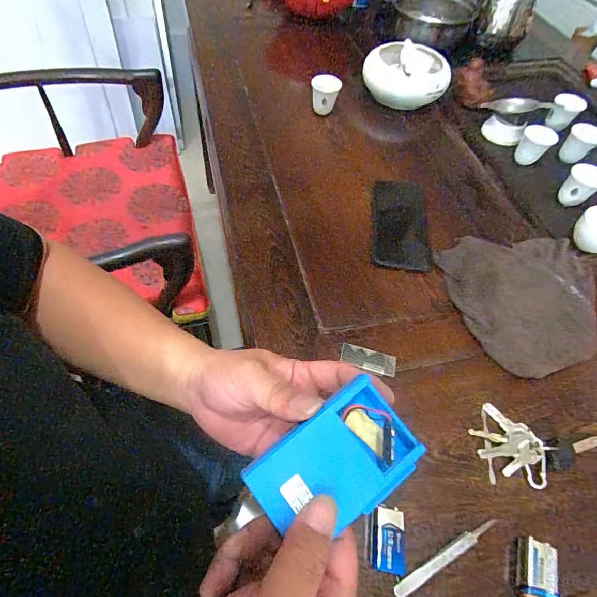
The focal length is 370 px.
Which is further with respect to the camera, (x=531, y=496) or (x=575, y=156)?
(x=575, y=156)

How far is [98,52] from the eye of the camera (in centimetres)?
133.3

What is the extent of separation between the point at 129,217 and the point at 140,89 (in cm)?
30.4

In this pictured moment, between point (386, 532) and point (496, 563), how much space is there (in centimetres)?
10.1

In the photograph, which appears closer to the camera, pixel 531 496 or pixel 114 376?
pixel 114 376

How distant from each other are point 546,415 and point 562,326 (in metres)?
0.101

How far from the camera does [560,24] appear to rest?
1.004 meters

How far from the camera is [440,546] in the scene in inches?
13.03

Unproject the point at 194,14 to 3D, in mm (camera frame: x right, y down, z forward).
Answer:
(-296, -786, 1006)

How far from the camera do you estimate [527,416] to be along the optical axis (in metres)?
0.407

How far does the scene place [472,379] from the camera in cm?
42.4

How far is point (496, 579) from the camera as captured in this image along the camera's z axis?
325 millimetres

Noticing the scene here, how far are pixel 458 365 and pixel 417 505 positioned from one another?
6.20 inches

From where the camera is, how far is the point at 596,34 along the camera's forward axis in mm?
1170

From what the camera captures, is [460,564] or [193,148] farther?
[193,148]

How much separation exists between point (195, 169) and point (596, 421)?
5.001 ft

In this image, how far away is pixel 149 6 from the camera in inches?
47.56

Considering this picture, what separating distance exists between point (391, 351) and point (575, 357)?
0.189 meters

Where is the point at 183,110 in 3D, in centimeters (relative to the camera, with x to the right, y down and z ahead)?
(-47.6, -76.1, 146.7)

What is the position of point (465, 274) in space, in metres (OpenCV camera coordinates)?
(0.202, -0.029, 0.478)

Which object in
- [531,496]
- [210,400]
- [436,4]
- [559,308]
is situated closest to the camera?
[210,400]

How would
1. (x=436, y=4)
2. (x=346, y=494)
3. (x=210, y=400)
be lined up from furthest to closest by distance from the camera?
(x=436, y=4), (x=210, y=400), (x=346, y=494)

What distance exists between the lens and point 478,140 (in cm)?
68.2
